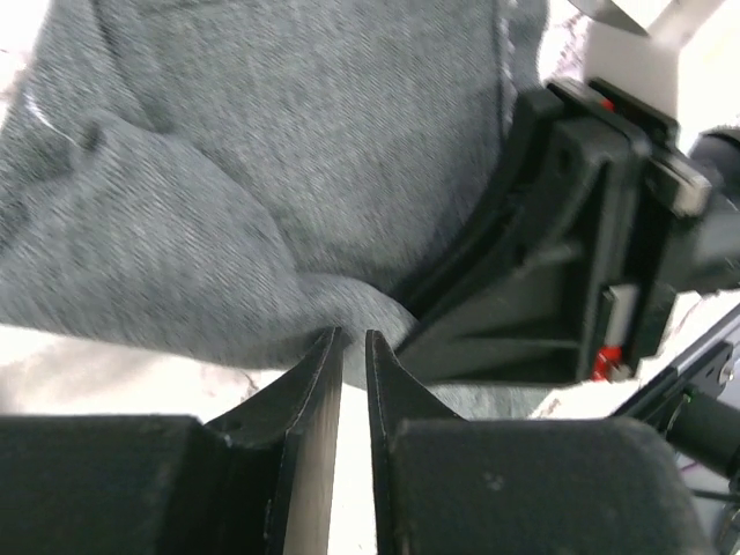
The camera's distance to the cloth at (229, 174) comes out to 16 centimeters.
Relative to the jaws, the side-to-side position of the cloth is 4 centimeters to the left.
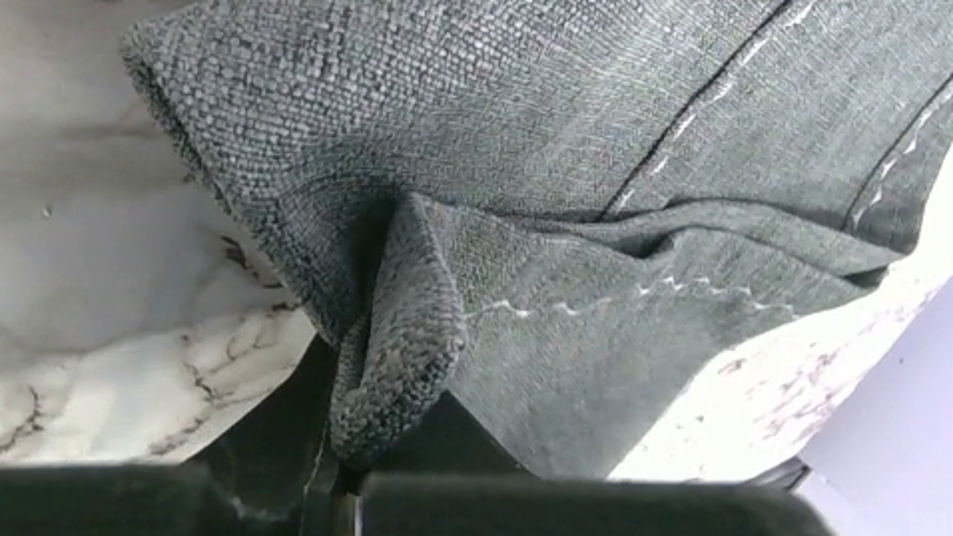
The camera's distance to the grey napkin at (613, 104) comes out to 16 centimeters.
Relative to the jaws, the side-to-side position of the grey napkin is 5 centimeters to the right.
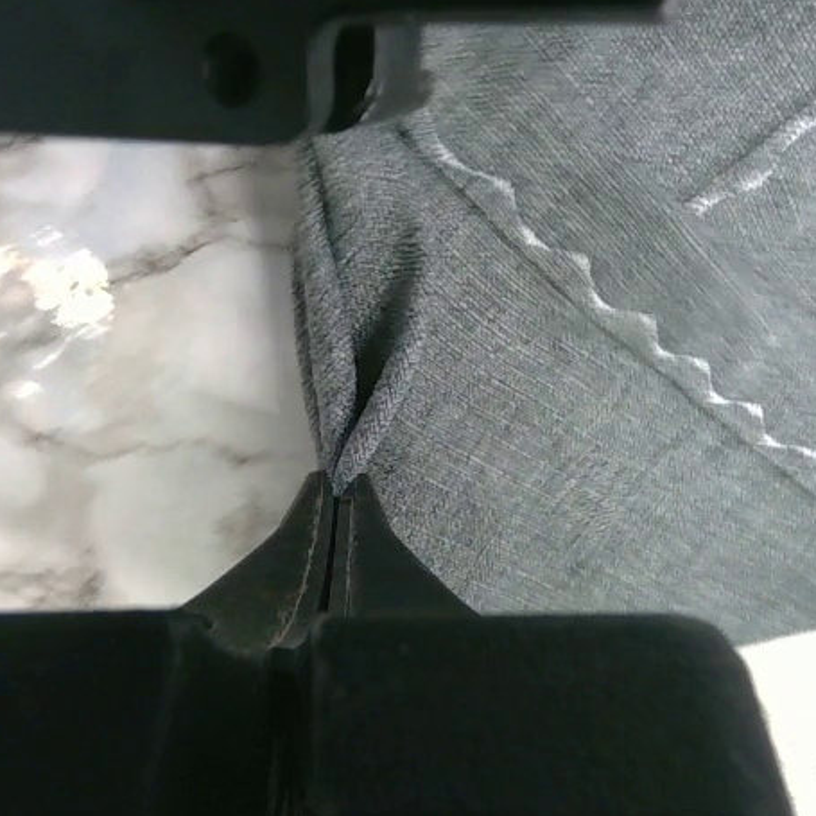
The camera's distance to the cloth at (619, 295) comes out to 16 centimeters.
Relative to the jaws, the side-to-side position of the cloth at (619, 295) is 6 centimeters to the right.
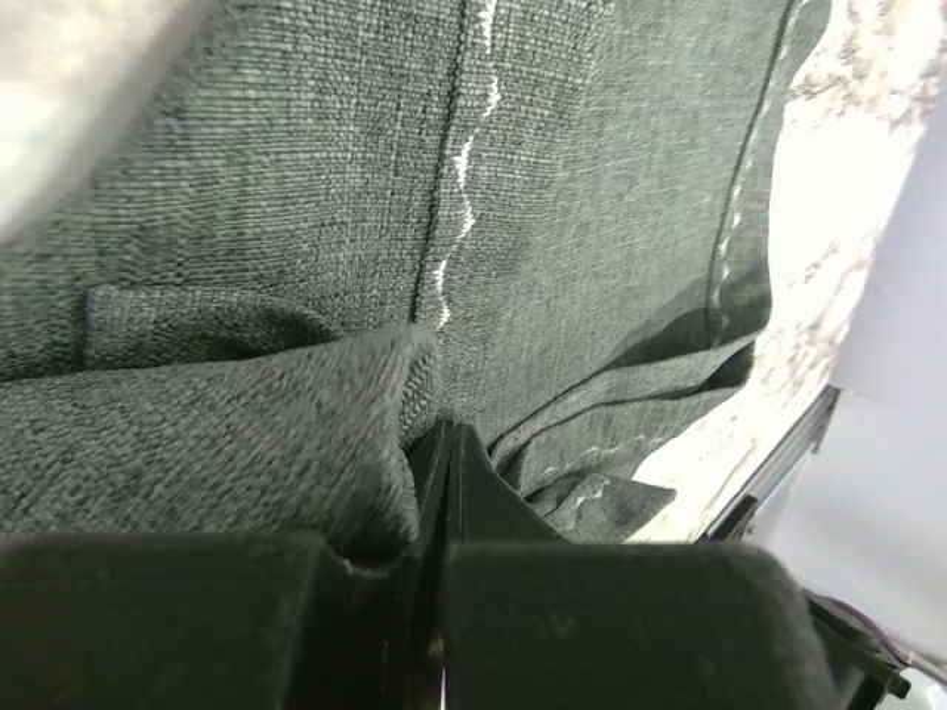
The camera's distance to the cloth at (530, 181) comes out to 14 centimeters.
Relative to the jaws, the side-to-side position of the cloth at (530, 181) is 2 centimeters to the right.
